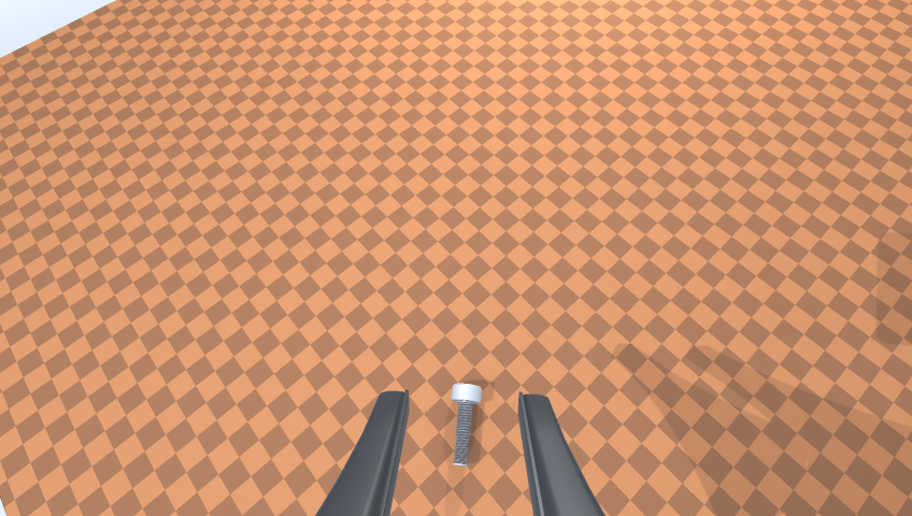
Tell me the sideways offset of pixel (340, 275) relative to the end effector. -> left: 7.6 cm
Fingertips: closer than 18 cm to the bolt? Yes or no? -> yes
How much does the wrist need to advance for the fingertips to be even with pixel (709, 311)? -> 13.2 cm
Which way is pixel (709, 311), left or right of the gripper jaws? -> right
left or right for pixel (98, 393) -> left
